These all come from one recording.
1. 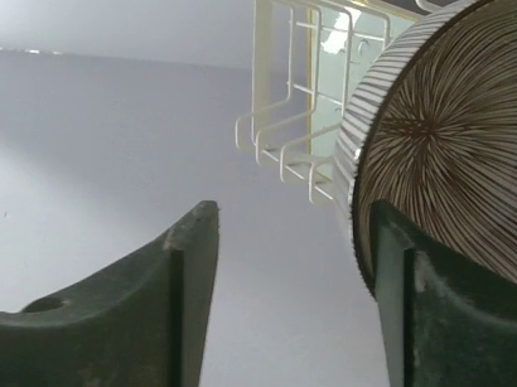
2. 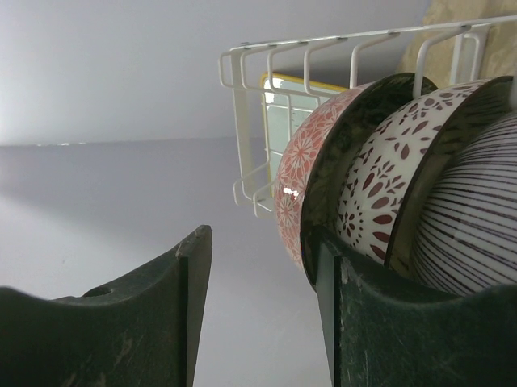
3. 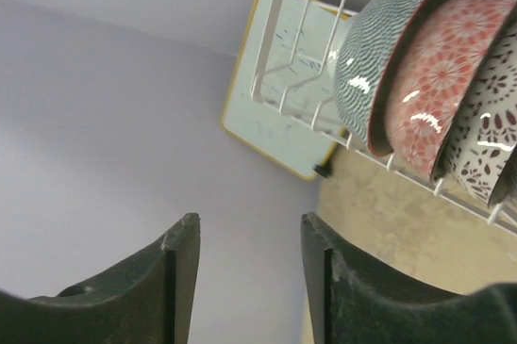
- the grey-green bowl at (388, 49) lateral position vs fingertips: Right by 0.074 metres
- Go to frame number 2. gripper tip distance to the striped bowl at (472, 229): 0.087 metres
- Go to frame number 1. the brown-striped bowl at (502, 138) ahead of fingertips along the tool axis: 0.037 metres
